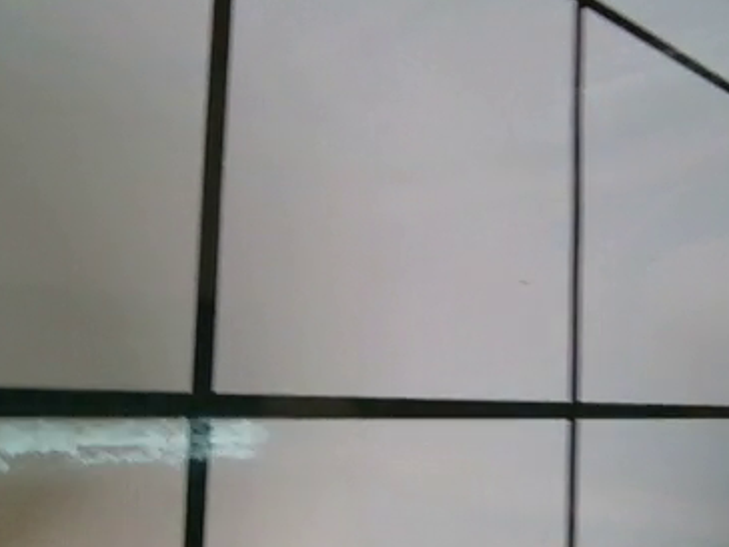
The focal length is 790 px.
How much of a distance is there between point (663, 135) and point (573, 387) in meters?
0.082

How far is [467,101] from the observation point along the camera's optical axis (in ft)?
0.549

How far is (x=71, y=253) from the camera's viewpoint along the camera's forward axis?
0.107 metres

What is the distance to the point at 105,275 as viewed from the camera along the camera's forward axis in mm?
110

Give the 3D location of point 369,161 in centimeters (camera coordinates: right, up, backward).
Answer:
(0.1, 2.0, -14.7)

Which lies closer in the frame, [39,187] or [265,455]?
[39,187]

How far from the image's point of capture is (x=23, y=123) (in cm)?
10.4

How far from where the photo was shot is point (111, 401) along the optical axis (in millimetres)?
109

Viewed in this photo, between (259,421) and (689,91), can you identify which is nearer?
(259,421)

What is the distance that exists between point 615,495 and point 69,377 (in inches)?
5.59

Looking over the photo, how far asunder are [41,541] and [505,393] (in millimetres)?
100

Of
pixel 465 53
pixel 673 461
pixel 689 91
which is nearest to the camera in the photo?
pixel 465 53

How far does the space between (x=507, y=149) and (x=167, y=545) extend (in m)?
0.109

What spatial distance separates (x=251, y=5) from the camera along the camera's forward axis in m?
0.131

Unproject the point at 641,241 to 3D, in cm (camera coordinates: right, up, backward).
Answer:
(7.2, 0.8, -21.2)

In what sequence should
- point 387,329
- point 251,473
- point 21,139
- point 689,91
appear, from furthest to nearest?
point 689,91, point 387,329, point 251,473, point 21,139

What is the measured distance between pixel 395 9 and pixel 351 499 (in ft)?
0.302

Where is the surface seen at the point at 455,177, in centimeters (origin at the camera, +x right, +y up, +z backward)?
(1.8, 1.9, -16.3)

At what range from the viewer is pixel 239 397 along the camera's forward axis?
0.404 feet

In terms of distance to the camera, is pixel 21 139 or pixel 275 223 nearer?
pixel 21 139

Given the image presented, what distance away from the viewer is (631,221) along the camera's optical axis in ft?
0.688

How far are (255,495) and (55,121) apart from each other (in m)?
0.064

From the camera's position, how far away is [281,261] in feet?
0.430
